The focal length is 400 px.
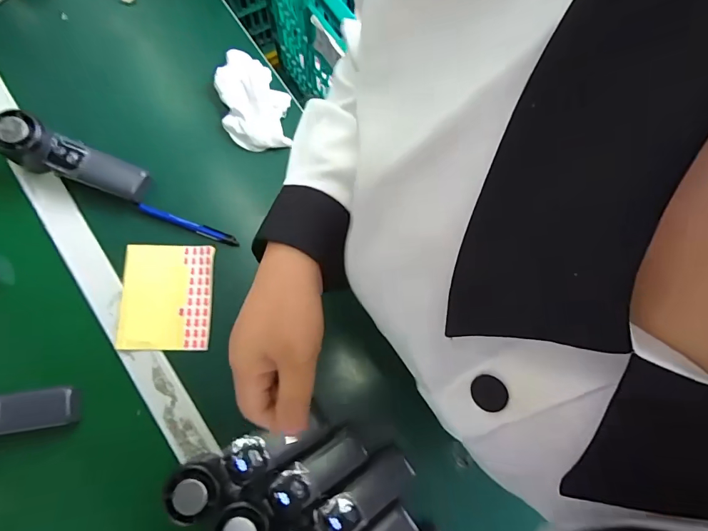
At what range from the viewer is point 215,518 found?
36.9 centimetres

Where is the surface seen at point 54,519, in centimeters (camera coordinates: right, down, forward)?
(-40.4, 34.2, 53.2)

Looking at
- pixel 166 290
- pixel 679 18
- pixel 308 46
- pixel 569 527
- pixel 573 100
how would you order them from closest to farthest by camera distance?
pixel 679 18, pixel 573 100, pixel 569 527, pixel 166 290, pixel 308 46

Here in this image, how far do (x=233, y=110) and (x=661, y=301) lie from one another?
1.577ft

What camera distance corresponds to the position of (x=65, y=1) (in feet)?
1.71

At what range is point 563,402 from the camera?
0.18 metres

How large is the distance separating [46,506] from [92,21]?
66.5 centimetres

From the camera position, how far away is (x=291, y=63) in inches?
31.33

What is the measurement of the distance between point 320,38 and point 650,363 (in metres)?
0.63

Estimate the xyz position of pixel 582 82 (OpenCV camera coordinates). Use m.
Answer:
(0.075, -0.060, 0.133)

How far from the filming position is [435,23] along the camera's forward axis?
15.2cm

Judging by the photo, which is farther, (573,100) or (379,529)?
(379,529)

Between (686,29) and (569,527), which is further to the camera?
(569,527)

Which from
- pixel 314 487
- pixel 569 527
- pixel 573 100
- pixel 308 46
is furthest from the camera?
pixel 308 46

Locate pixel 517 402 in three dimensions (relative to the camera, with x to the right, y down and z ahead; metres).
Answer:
(0.079, 0.067, 0.196)

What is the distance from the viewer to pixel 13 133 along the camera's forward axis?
433 mm

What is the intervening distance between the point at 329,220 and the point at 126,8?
0.50 m

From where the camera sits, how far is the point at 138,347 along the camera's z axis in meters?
0.45

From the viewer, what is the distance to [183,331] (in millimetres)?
456

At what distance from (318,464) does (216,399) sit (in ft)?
0.43

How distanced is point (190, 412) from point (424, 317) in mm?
342

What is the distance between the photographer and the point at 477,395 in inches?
8.21

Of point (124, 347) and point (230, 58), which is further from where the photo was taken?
point (230, 58)
